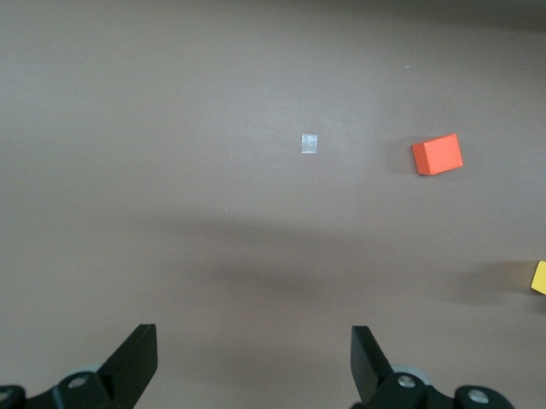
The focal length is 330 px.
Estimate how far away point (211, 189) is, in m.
0.54
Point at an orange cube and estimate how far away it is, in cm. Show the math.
Position in the image: (437, 154)
Edges: (433, 139), (441, 173)
Size in the image = √((441 − 433)² + (173 − 139)²) = 35 px
Real size ≈ 5.2 cm
Distance from the camera = focal length × real size / size in the image = 330 × 5.2 / 35 = 49.0 cm
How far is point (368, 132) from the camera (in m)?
0.53
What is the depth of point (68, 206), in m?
0.55
